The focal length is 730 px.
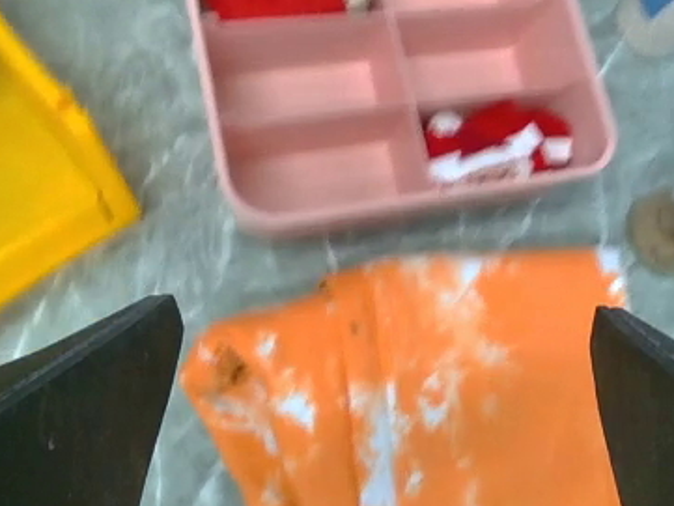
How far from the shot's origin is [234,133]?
413 millimetres

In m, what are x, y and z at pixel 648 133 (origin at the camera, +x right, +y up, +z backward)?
(0.236, 0.091, -0.530)

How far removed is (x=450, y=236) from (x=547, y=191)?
0.246 ft

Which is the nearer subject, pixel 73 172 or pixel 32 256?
pixel 32 256

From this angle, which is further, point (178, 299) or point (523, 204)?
point (523, 204)

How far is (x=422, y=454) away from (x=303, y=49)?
0.842 ft

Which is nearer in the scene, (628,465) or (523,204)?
(628,465)

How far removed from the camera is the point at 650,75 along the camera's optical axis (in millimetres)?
542

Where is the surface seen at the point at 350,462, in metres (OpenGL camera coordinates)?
(0.008, -0.113, -0.401)

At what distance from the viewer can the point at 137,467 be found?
0.134 metres

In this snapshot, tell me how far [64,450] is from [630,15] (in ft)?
1.758

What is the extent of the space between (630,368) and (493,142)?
335 millimetres

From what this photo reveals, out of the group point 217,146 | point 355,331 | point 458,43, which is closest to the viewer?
point 217,146

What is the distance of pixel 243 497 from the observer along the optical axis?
427 mm

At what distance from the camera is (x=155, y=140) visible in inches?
18.42

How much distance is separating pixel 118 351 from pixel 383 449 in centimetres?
30.9

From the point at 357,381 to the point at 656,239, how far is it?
240mm

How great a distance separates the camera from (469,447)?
425mm

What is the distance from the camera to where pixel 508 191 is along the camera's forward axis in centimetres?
43.1

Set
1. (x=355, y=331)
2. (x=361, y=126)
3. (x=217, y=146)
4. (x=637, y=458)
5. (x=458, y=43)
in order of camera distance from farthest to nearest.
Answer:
(x=458, y=43)
(x=361, y=126)
(x=355, y=331)
(x=217, y=146)
(x=637, y=458)

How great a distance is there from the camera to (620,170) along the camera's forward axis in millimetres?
519

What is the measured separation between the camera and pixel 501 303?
1.426 ft

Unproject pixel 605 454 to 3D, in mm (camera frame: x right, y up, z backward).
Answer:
(162, -121, -428)
